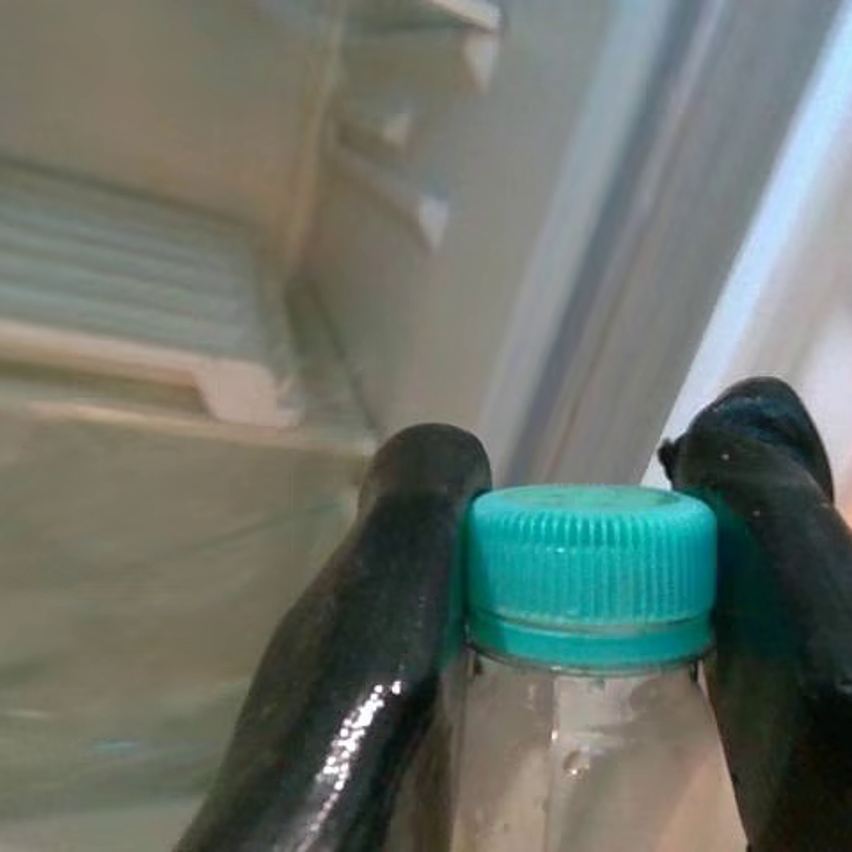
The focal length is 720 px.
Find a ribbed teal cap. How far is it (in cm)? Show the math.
Position in the image: (590, 575)
Edges: (469, 573), (714, 580)
Size in pixels = √((714 - 469)² + (580 - 573)²) = 245 px
Actual size ≈ 2.6 cm
Depth = focal length × actual size / size in pixels = 720 × 2.6 / 245 = 7.6 cm
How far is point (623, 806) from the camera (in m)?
0.084
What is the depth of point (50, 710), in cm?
33.9
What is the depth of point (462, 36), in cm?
28.2
